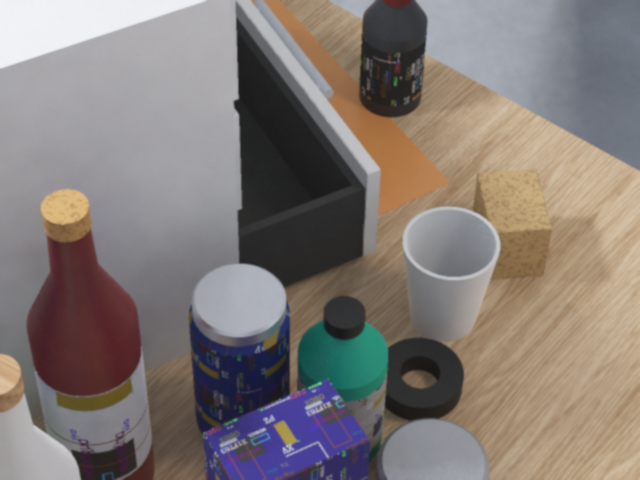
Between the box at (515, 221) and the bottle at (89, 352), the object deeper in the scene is the box.
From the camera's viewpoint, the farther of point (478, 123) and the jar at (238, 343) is point (478, 123).
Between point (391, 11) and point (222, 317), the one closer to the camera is point (222, 317).
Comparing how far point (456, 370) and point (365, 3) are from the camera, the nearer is point (456, 370).
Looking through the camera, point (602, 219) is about 1.42 metres away.
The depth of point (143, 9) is 1.05 metres.
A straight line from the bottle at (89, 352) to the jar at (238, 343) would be 0.12 metres long.
